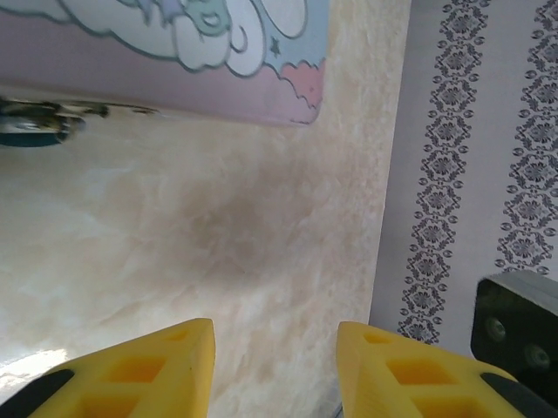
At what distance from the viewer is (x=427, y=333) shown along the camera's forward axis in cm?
59.8

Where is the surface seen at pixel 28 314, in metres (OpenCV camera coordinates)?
(-0.089, 0.038, 0.123)

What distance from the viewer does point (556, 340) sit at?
4.68 inches

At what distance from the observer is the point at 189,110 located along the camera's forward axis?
7.9cm

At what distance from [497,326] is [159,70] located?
15.7cm

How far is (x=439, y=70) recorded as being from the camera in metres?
0.586

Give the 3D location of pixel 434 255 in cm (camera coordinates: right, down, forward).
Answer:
(28.0, 7.6, 59.2)

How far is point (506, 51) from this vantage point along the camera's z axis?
1.766ft

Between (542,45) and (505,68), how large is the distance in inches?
2.06

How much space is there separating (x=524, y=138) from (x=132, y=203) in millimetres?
599

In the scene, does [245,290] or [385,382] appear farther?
[245,290]

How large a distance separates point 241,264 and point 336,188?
16.9cm

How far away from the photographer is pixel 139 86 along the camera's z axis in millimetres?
67

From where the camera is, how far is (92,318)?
5.73 inches

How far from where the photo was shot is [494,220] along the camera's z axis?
0.548 meters

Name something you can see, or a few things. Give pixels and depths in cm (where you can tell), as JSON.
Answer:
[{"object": "cartoon-printed tin box", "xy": [174, 61], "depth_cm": 7.3}, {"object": "tiny blue padlock", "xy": [30, 131]}]

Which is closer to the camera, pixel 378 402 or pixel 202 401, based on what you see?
pixel 378 402

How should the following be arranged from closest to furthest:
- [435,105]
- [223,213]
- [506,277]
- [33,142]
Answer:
[33,142] < [506,277] < [223,213] < [435,105]
